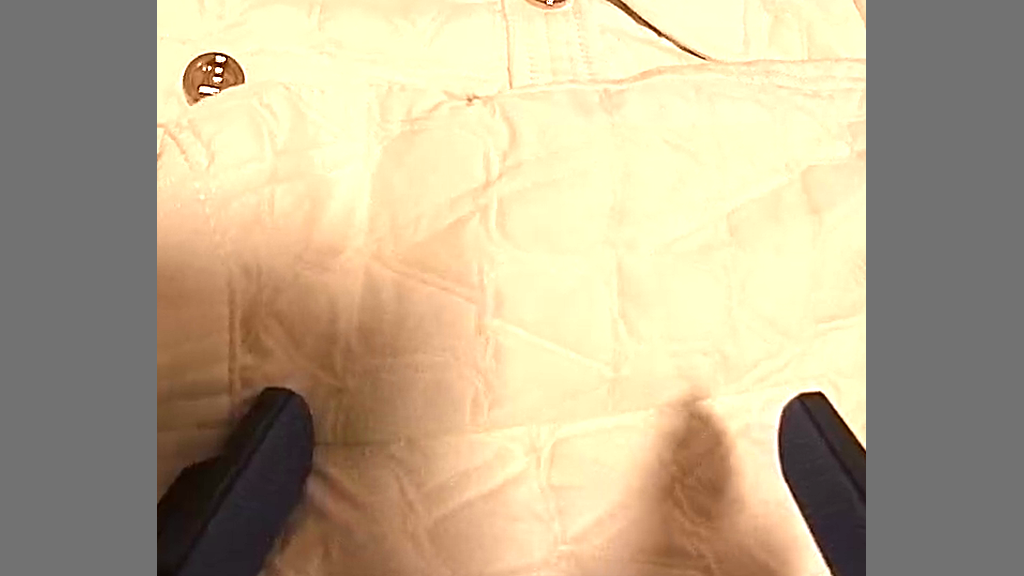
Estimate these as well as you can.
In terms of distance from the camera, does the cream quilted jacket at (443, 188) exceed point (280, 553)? yes
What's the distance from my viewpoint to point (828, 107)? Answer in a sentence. Point (828, 107) appears at a camera distance of 19.5 cm.
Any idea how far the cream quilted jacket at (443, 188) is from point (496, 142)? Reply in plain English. Straight-line distance, the cream quilted jacket at (443, 188) to point (496, 142): 1.8 cm.
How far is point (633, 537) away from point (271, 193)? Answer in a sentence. Point (271, 193) lies at a distance from point (633, 537) of about 9.9 cm.
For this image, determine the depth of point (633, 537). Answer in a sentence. Point (633, 537) appears at a camera distance of 12.7 cm.
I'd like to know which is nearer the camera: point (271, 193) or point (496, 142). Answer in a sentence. Between point (271, 193) and point (496, 142), the one more in the foreground is point (271, 193).
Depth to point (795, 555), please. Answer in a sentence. Judging by eye, point (795, 555) is 13.7 cm from the camera.
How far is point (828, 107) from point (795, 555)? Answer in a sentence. Measured point to point, point (828, 107) and point (795, 555) are 14.2 cm apart.
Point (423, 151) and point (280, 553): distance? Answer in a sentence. Point (423, 151) and point (280, 553) are 8.7 cm apart.
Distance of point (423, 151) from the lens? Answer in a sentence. Looking through the camera, point (423, 151) is about 14.0 cm away.
